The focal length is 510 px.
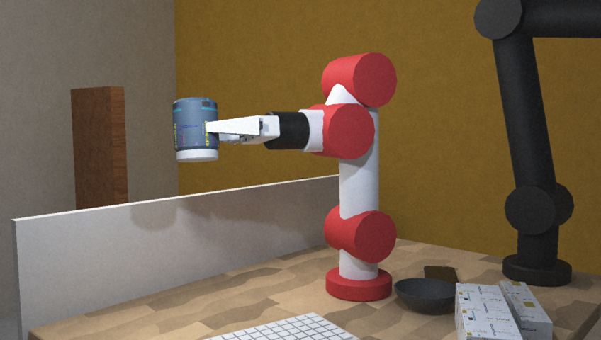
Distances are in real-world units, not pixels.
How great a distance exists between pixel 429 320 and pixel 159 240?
0.54 metres

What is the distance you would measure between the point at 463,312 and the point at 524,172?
18.03 inches

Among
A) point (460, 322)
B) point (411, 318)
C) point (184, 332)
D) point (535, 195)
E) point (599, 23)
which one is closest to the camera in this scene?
point (460, 322)

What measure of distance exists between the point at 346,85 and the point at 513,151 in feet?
1.40

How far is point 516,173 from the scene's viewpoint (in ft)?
3.62

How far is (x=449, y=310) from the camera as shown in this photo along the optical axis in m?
0.93

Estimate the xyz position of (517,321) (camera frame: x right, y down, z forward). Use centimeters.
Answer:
(34.6, 24.1, 81.0)

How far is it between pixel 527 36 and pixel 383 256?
56.4 cm

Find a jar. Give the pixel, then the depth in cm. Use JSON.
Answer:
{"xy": [195, 129], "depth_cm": 80.4}

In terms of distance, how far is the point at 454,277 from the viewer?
1.09 meters

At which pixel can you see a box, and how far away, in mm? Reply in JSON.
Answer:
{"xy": [526, 311], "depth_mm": 817}

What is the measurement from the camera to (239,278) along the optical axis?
3.640 feet

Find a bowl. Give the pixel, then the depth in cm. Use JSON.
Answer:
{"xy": [426, 292], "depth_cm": 98.1}

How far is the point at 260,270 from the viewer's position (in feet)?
3.84

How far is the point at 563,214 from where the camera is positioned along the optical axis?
106.5 cm

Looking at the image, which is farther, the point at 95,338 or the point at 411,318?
the point at 411,318

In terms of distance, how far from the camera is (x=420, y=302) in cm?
88.7

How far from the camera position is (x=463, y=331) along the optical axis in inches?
27.88

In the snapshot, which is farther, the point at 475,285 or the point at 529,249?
the point at 529,249

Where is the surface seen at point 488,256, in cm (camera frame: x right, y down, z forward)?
(47.5, 21.9, 128.3)
